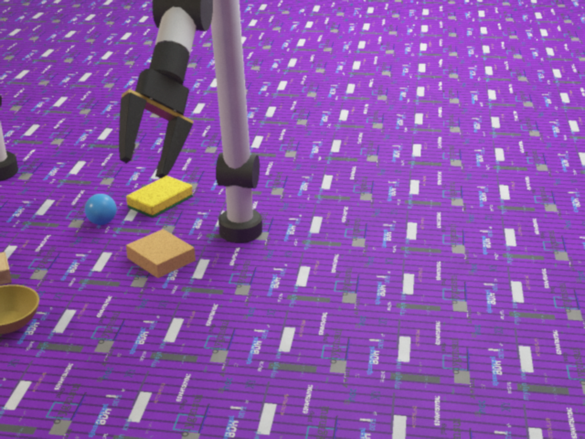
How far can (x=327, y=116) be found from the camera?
2.052 metres

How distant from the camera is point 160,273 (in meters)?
1.459

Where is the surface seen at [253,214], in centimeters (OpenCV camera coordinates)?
(-6.9, -0.9, 157.4)

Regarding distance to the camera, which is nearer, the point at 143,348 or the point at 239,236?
the point at 143,348

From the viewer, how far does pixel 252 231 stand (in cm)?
154.9

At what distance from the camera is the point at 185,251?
1.481 m

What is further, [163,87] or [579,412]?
[579,412]

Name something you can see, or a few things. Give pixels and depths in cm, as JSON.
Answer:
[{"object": "sponge", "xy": [159, 197], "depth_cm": 165.5}]

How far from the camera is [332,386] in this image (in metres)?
1.218

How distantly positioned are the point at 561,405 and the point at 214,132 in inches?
41.78

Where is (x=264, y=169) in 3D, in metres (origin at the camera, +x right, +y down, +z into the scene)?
(-0.057, -0.102, 1.811)

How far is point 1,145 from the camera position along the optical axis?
1.767 meters

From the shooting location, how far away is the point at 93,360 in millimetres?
1273

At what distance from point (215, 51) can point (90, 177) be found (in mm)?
530

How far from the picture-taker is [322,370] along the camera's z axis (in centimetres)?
124.7

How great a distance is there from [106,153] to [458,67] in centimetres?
98.3

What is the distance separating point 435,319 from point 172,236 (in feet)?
1.566
